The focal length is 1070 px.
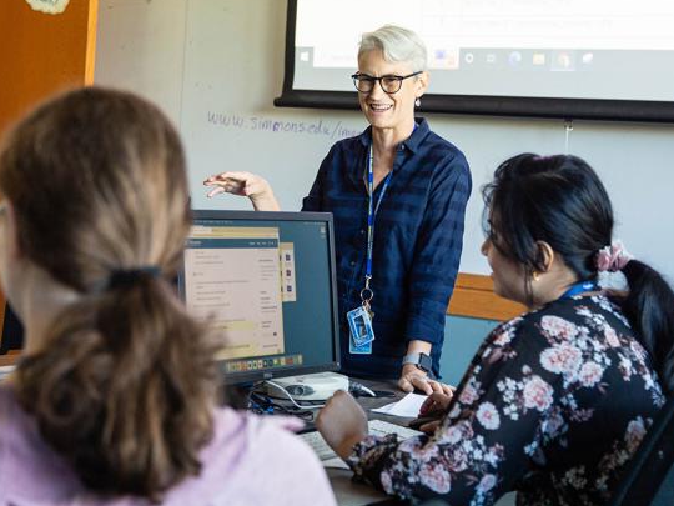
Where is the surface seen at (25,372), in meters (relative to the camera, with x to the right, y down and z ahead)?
(-0.24, 0.09, 0.81)

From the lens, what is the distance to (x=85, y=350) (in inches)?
31.3

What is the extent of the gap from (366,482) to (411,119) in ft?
4.14

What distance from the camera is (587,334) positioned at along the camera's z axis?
1569 millimetres

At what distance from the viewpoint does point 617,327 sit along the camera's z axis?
1.61 meters

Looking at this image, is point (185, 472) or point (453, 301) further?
point (453, 301)

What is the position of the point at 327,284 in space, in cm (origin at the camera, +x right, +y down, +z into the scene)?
(-2, 6, 221)

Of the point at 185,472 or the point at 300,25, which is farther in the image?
the point at 300,25

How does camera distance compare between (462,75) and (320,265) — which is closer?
(320,265)

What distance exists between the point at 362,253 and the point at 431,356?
30 cm

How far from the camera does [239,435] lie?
0.91 metres

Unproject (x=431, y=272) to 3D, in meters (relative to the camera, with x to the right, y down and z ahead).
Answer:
(0.22, 0.05, 2.48)

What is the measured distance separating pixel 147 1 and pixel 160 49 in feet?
0.67

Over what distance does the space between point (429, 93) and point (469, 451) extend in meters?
2.17

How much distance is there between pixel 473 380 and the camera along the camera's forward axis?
1543mm

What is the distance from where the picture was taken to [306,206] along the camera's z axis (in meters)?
2.72

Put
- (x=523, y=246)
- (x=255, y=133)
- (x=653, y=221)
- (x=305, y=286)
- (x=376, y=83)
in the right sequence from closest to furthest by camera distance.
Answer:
(x=523, y=246) → (x=305, y=286) → (x=376, y=83) → (x=653, y=221) → (x=255, y=133)

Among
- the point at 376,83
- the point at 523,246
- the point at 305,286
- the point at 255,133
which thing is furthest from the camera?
the point at 255,133

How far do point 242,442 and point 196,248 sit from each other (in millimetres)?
1041

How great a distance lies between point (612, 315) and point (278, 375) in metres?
0.71

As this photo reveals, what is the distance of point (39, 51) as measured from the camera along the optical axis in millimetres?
4187

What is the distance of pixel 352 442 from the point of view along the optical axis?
5.52 ft

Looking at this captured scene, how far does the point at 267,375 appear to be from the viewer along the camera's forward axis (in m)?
2.05
